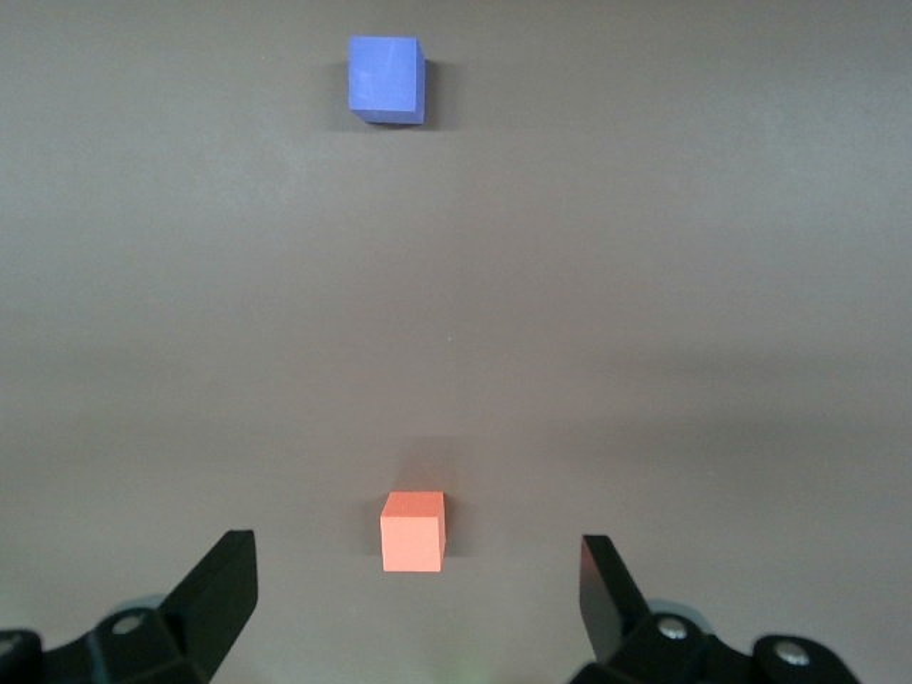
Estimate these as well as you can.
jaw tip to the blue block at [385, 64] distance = 44 cm.
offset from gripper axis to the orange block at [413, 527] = 3 cm left, 18 cm down.
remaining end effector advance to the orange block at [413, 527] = 39 cm.
